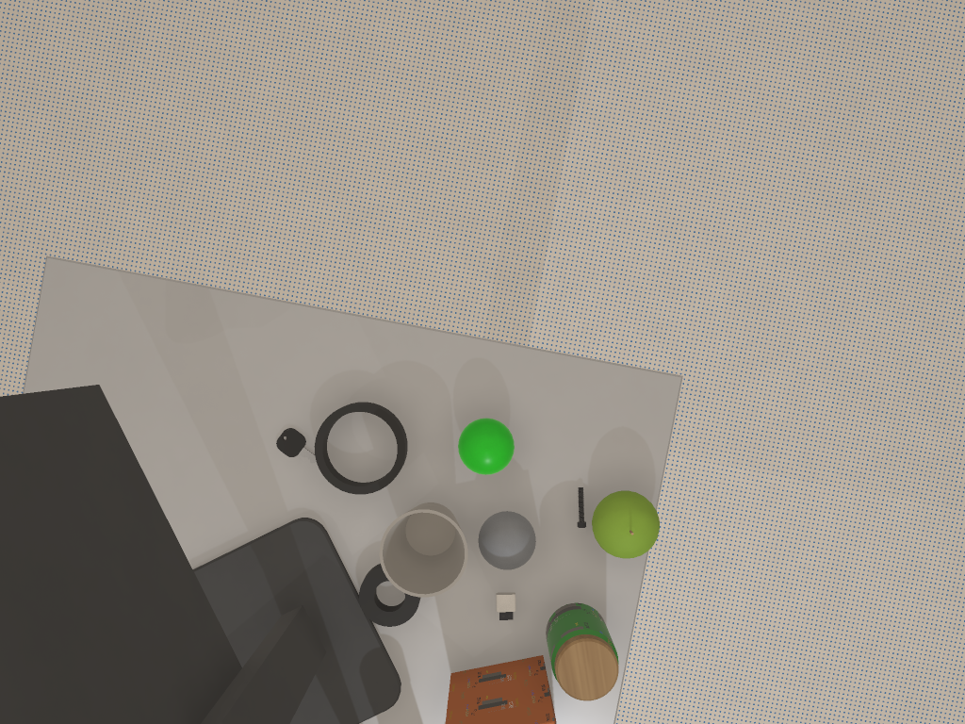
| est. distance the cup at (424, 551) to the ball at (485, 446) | 142 mm. |
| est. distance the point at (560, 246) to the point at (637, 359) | 275 mm. |
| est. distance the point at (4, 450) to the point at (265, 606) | 385 mm. |
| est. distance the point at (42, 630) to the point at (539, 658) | 513 mm. |
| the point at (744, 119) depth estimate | 1714 mm. |
